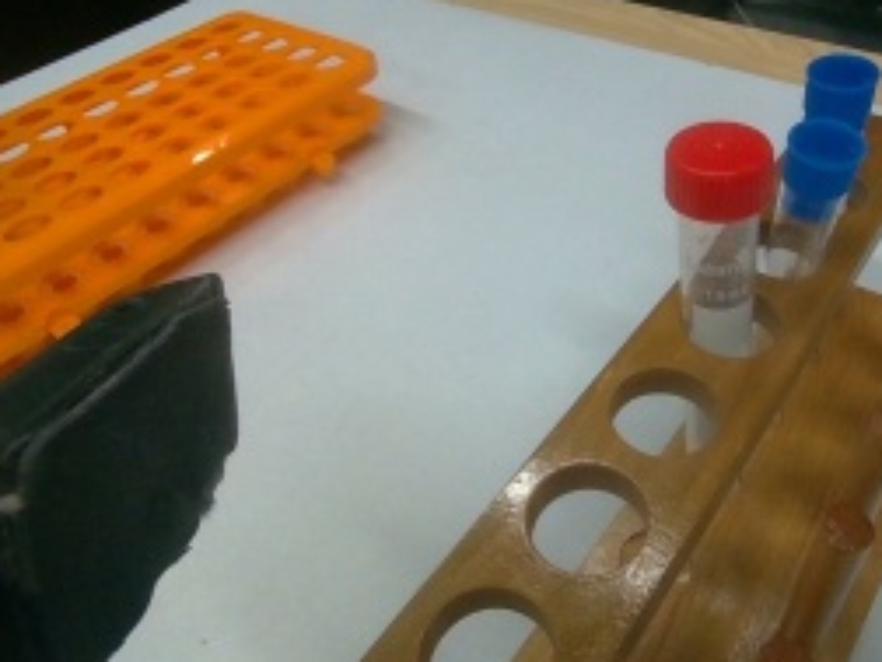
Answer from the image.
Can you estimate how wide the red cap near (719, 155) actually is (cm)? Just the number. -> 2.0
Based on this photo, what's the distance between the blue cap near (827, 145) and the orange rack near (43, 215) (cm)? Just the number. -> 29.0
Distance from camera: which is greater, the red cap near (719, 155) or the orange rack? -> orange rack
